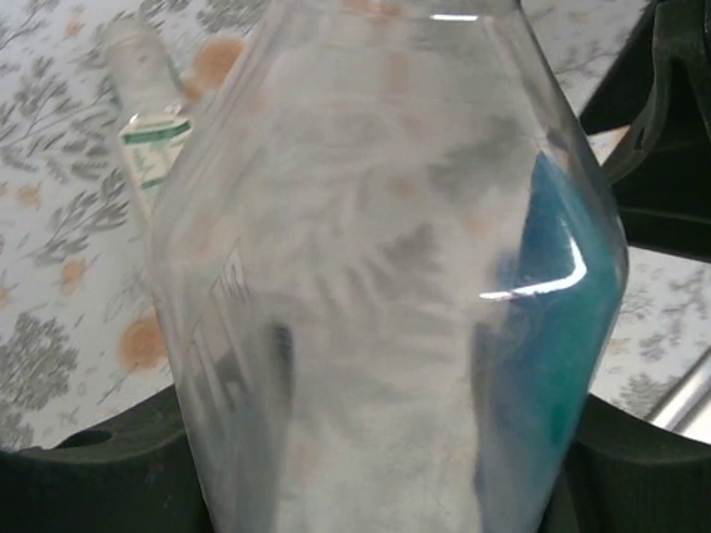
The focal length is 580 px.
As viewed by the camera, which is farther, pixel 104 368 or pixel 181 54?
pixel 181 54

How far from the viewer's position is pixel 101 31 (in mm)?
426

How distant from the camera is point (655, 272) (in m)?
0.400

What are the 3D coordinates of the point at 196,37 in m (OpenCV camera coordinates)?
(-0.117, -0.169, 0.428)

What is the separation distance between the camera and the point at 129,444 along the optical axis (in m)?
0.073

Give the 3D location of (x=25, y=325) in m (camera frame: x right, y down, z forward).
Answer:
(-0.206, 0.037, 0.369)

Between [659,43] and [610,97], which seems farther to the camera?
[610,97]

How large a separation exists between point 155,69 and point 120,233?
10.9 centimetres

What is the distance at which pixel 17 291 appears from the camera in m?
0.374

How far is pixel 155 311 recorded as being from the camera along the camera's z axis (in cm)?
37.5

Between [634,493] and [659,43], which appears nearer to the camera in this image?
[634,493]

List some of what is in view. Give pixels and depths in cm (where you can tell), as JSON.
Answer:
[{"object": "clear bottle", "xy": [382, 269]}, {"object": "slim bottle", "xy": [144, 115], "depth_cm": 35.0}]

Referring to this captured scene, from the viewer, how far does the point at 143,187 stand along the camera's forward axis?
33.1 cm

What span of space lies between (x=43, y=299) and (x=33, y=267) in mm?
22

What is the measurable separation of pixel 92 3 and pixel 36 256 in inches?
7.67

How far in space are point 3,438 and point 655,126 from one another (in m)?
0.378

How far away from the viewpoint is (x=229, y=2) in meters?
0.438

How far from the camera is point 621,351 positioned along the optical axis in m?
0.384
